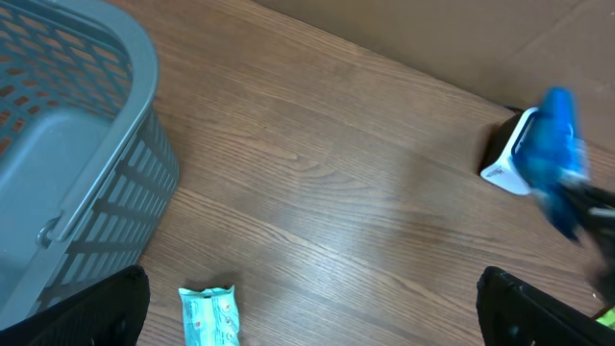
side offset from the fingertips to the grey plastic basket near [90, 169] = 15.1 centimeters to the left
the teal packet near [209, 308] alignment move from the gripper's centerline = 13.2 centimeters to the left, then 26.8 centimeters down
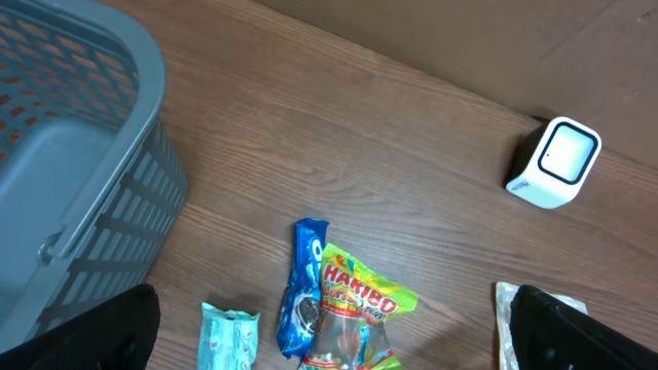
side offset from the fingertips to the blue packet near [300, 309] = 4.0 centimeters to the left
